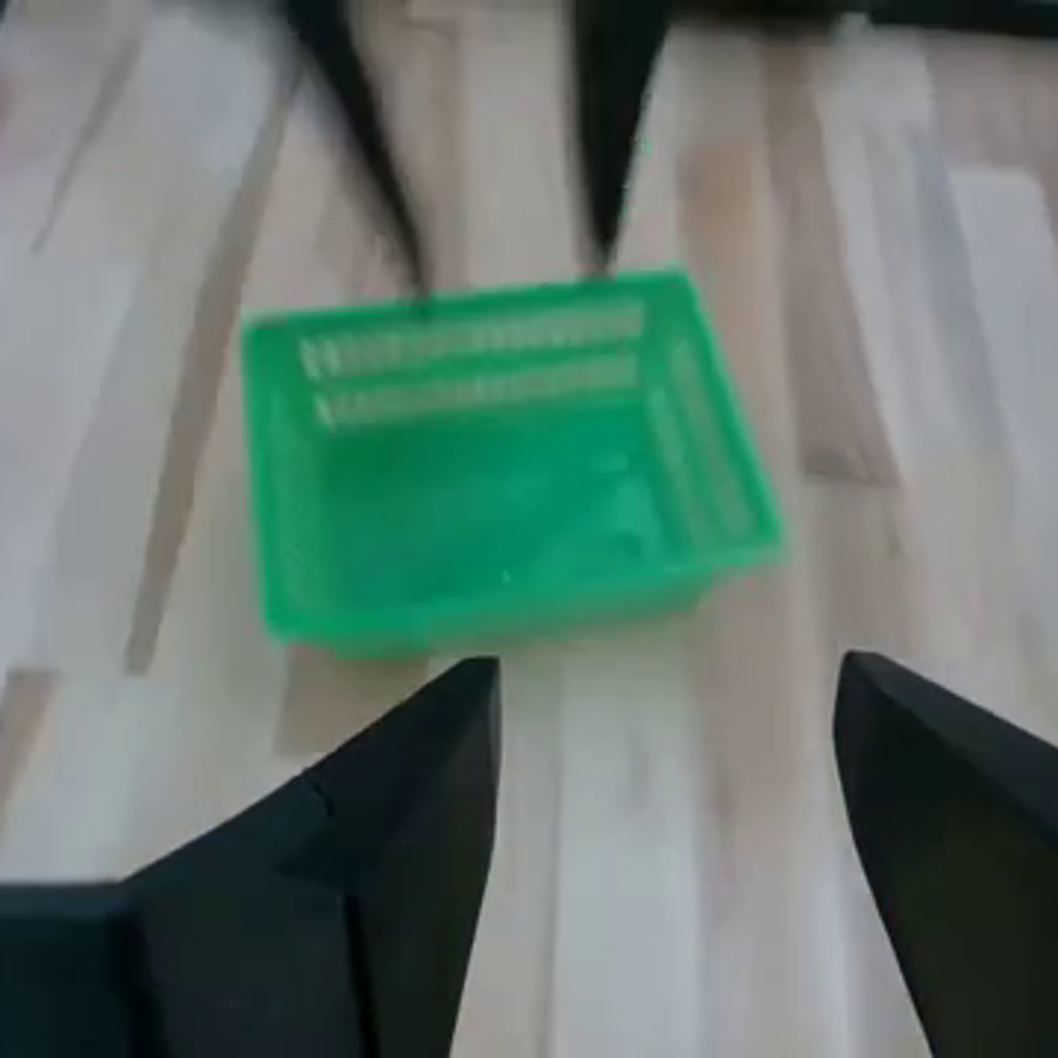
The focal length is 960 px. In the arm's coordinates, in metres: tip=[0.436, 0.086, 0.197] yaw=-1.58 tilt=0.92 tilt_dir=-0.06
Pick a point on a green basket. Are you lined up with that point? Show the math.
Green basket: at (498, 456)
Where the gripper would land if lowered vertically: (566, 959)
Offset right in the image ≈ -0.028 m
Offset up in the image ≈ 0.174 m
Image right, in the arm's axes = (cos(yaw), sin(yaw)) = (cos(-1.58), sin(-1.58)) = (-0.009, -1.000)
Image up, in the arm's axes = (-sin(yaw), cos(yaw)) = (1.000, -0.009)
Move = offset right × image right + offset up × image up = -0.028 × (-0.009, -1.000) + 0.174 × (1.000, -0.009) = (0.174, 0.026) m
Target = tip + move = (0.436, 0.086) + (0.174, 0.026) = (0.610, 0.112) m
Length of the move = √(0.174² + 0.026²) = 0.176 m
Lined up (within 0.02 m)? 0.176 ≥ 0.02, so no
